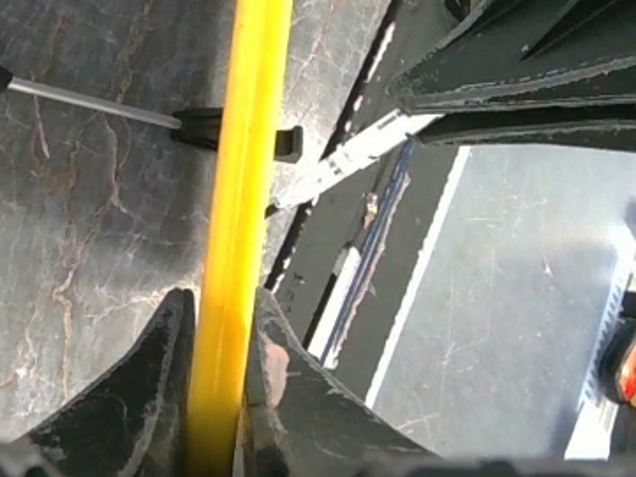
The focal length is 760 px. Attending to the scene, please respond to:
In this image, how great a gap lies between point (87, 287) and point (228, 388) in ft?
0.759

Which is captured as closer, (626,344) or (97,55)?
(97,55)

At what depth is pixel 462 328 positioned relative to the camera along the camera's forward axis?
1.897ft

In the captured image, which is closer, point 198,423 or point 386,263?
point 198,423

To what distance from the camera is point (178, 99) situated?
1.129ft

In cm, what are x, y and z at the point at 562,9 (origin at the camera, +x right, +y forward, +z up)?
(6.9, 22.6, 6.6)

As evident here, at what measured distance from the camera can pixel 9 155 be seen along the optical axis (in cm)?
28.0

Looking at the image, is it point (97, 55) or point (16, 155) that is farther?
point (97, 55)

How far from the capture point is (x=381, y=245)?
48.3cm

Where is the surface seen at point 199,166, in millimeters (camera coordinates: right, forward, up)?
(-57, 360, 35)

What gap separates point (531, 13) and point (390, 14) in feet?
0.843

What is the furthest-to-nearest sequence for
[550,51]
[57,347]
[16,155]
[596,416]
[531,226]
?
[596,416] > [531,226] > [57,347] > [16,155] > [550,51]

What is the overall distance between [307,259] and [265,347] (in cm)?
32.0

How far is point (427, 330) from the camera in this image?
0.538 meters

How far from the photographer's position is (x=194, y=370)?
0.100 metres

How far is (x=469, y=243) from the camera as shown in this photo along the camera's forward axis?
0.576 metres

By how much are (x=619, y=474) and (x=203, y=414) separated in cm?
6.0

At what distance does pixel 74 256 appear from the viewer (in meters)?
0.308

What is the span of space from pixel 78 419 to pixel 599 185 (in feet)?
2.467

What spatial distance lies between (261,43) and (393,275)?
415mm

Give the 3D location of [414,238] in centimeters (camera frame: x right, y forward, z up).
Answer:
(6.2, 51.6, 0.0)

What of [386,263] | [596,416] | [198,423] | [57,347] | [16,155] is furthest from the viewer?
[596,416]

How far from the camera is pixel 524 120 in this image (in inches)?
9.00
